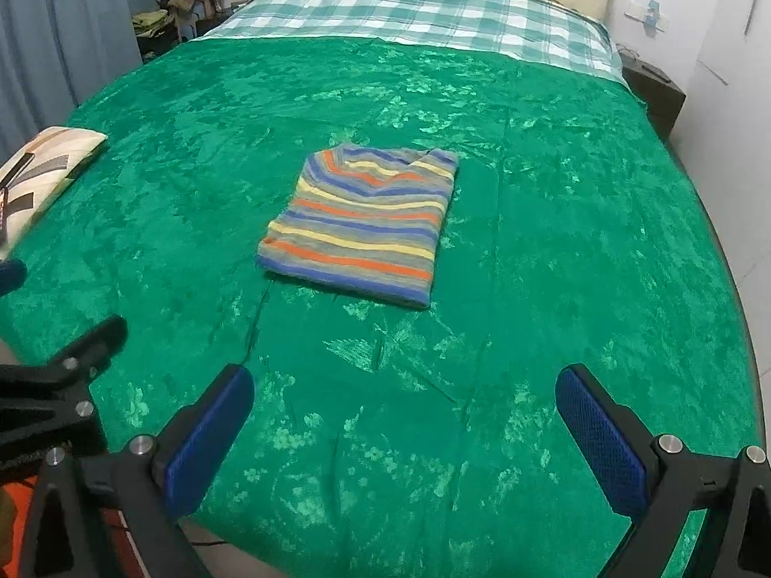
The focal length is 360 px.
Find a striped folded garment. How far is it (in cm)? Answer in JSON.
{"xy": [362, 226], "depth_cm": 43.2}
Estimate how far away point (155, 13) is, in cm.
134.4
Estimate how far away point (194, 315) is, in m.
0.352
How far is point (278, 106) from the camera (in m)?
0.658
